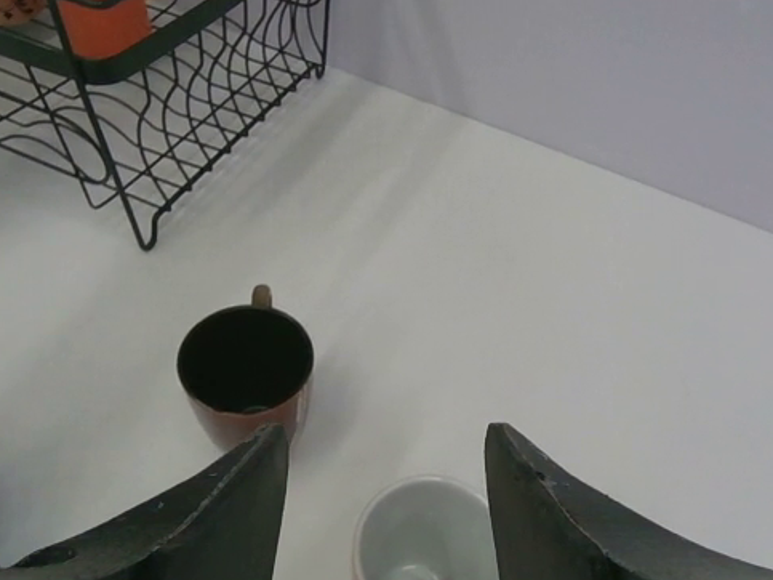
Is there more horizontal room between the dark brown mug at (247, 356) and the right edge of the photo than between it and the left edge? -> yes
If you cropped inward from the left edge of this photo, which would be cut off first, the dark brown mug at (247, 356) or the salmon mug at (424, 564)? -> the dark brown mug
